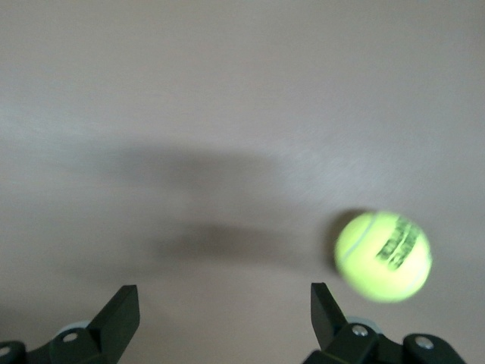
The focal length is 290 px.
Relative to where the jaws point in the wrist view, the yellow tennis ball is 0.3 cm up.
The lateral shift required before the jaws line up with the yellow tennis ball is 11.2 cm right.
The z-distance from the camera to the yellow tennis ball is 21.1 cm.
